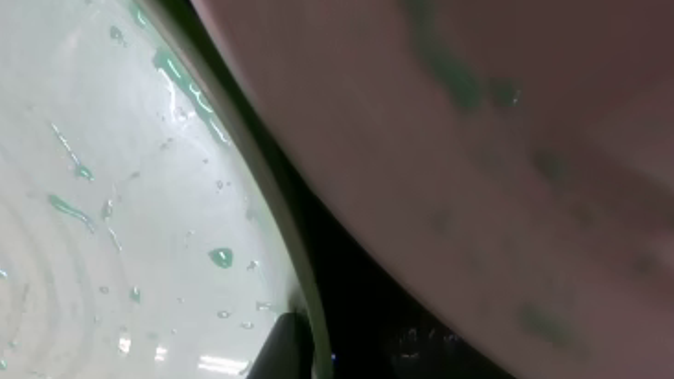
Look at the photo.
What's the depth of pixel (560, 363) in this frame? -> 7.7 centimeters
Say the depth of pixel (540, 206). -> 7.5 centimeters
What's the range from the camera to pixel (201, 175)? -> 8.2 centimeters
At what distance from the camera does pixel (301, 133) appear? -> 7.5 centimeters
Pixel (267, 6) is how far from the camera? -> 6.9 centimeters
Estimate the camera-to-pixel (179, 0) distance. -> 7.0 centimeters
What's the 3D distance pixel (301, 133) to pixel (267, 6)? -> 1.6 centimeters
